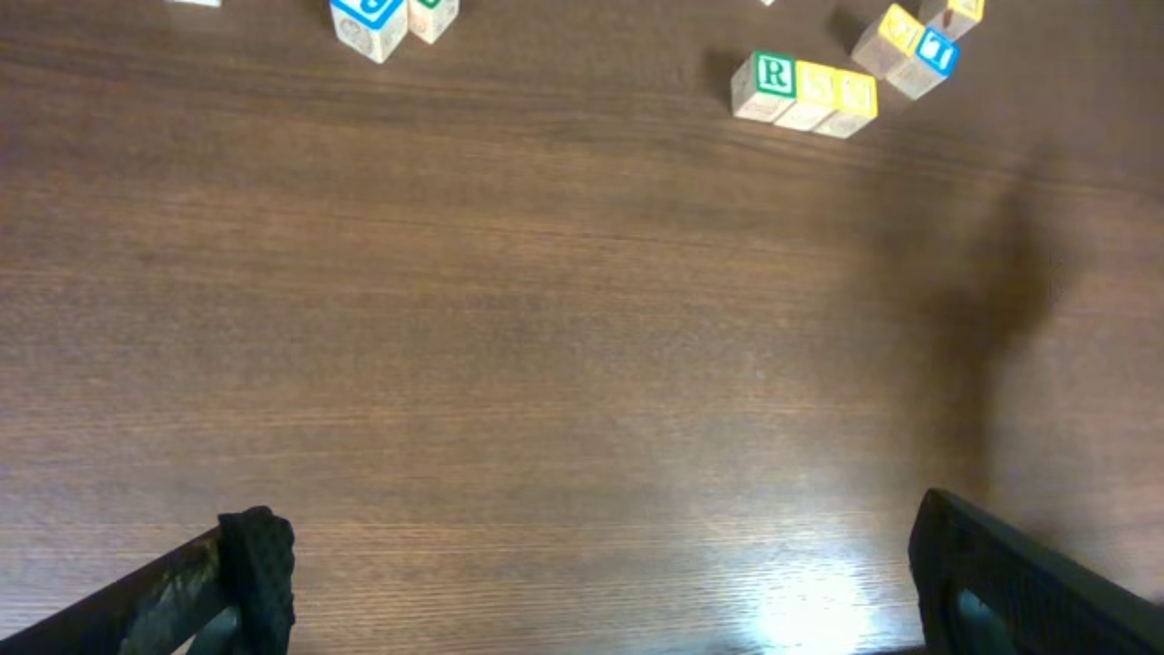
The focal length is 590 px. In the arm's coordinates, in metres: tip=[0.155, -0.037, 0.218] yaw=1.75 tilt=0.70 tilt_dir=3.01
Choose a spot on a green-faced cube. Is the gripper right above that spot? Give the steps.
Green-faced cube: at (766, 75)
Where the gripper would land: (473, 477)
Error right in the image ≈ 0.171 m
Error up in the image ≈ 0.250 m
Image right, in the arm's axes = (cos(yaw), sin(yaw)) = (cos(1.75), sin(1.75)) = (-0.178, 0.984)
Image up, in the arm's axes = (-sin(yaw), cos(yaw)) = (-0.984, -0.178)
Move = error right × image right + error up × image up = 0.171 × (-0.178, 0.984) + 0.250 × (-0.984, -0.178) = (-0.276, 0.124) m
New position = tip + move = (0.155, -0.037) + (-0.276, 0.124) = (-0.121, 0.087) m
Distance to move = √((-0.276)² + 0.124²) = 0.303 m
Lined up (within 0.02 m)? 0.303 ≥ 0.02, so no
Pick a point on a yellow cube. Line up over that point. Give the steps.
Yellow cube: at (855, 115)
Where the gripper would land: (473, 477)
Error right in the image ≈ 0.240 m
Error up in the image ≈ 0.235 m
Image right, in the arm's axes = (cos(yaw), sin(yaw)) = (cos(1.75), sin(1.75)) = (-0.178, 0.984)
Image up, in the arm's axes = (-sin(yaw), cos(yaw)) = (-0.984, -0.178)
Move = error right × image right + error up × image up = 0.240 × (-0.178, 0.984) + 0.235 × (-0.984, -0.178) = (-0.274, 0.194) m
New position = tip + move = (0.155, -0.037) + (-0.274, 0.194) = (-0.119, 0.157) m
Distance to move = √((-0.274)² + 0.194²) = 0.336 m
Lined up before the move (within 0.02 m)? 0.336 ≥ 0.02, so no
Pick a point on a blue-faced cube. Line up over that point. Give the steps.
Blue-faced cube: at (370, 33)
Where the gripper would land: (473, 477)
Error right in the image ≈ -0.068 m
Error up in the image ≈ 0.236 m
Image right, in the arm's axes = (cos(yaw), sin(yaw)) = (cos(1.75), sin(1.75)) = (-0.178, 0.984)
Image up, in the arm's axes = (-sin(yaw), cos(yaw)) = (-0.984, -0.178)
Move = error right × image right + error up × image up = -0.068 × (-0.178, 0.984) + 0.236 × (-0.984, -0.178) = (-0.220, -0.109) m
New position = tip + move = (0.155, -0.037) + (-0.220, -0.109) = (-0.065, -0.146) m
Distance to move = √((-0.220)² + (-0.109)²) = 0.246 m
Lined up before the move (within 0.02 m)? 0.246 ≥ 0.02, so no
